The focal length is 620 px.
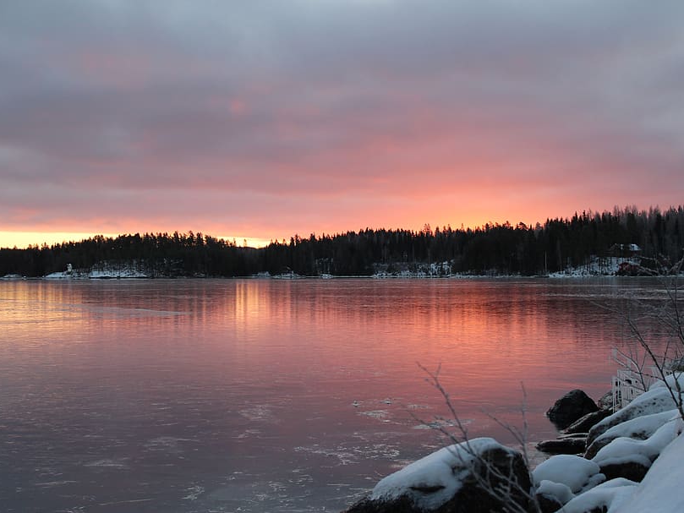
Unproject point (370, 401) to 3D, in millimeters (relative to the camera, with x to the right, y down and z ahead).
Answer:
(656, 3295, 14170)

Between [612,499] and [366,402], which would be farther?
[366,402]

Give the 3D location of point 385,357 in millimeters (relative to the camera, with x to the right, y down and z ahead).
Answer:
(1418, 3336, 20431)

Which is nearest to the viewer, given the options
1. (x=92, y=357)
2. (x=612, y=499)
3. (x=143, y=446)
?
(x=612, y=499)

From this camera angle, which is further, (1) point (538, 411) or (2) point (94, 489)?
(1) point (538, 411)

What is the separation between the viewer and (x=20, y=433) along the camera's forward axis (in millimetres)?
11508

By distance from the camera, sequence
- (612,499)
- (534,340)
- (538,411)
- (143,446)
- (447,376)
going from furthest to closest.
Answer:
(534,340) > (447,376) > (538,411) > (143,446) > (612,499)

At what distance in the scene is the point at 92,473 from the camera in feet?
31.1

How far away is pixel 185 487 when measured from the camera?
352 inches

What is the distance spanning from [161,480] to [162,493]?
19.8 inches

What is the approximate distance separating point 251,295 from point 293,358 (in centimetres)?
4973

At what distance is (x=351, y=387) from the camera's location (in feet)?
51.5

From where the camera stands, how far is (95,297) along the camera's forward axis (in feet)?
213

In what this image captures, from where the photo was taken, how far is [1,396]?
47.3ft

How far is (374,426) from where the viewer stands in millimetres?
12069

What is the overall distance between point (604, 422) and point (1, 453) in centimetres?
982

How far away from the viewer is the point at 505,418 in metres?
12.4

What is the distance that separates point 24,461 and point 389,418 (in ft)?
21.5

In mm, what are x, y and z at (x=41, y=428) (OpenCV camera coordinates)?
(-5700, 3254, 11895)

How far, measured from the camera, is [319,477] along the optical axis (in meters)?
9.28

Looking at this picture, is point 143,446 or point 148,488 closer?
point 148,488

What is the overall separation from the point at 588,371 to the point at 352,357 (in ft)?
23.8

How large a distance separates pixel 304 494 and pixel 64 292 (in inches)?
3053
